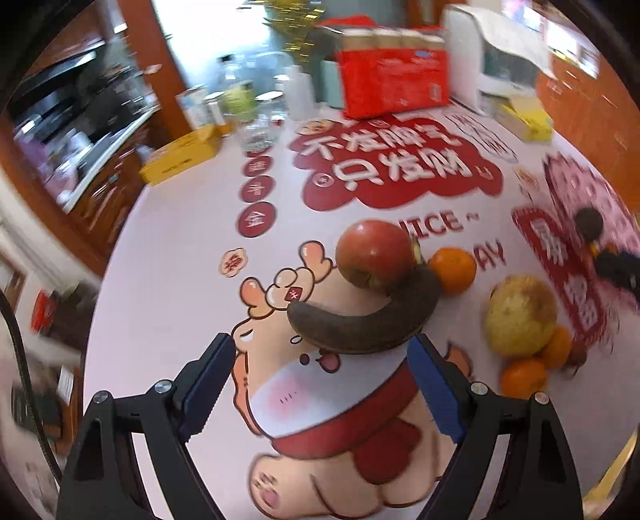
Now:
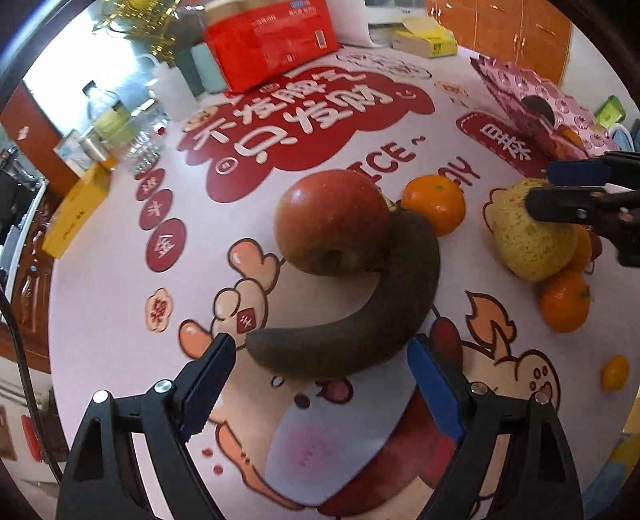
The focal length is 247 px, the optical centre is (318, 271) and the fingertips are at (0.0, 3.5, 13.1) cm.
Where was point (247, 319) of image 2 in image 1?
[295, 293]
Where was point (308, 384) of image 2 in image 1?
[314, 350]
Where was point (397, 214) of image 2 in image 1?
[419, 267]
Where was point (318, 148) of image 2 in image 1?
[394, 195]
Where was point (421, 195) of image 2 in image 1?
[443, 261]
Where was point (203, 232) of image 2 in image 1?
[288, 223]
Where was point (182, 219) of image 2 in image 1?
[275, 206]
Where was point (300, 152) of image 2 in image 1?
[380, 193]
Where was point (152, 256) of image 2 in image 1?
[242, 223]
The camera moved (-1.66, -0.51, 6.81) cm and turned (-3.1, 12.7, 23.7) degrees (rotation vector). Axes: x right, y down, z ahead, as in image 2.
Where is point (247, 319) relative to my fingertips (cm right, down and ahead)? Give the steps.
In image 1: (295, 293)
Lens distortion: too large to triangulate
Depth by eye ≈ 16.0 cm
Right of the camera ≈ -4.8 cm
Down from the camera ≈ 3.2 cm
Offset = (right, down, depth) - fingertips = (-4.8, 3.2, 16.0) - (0.0, 3.5, 13.1) = (-4.8, -0.3, 2.9) cm
Between the fingers? no
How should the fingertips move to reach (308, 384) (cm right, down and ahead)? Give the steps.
In image 1: (314, 350)
Lens distortion: too large to triangulate
Depth by eye ≈ 13.6 cm
Right of the camera ≈ -0.6 cm
Down from the camera ≈ 6.7 cm
Offset = (right, down, depth) - fingertips = (-0.6, 6.7, 13.6) - (0.0, 3.5, 13.1) = (-0.6, 3.2, 0.5) cm
Between the fingers? no
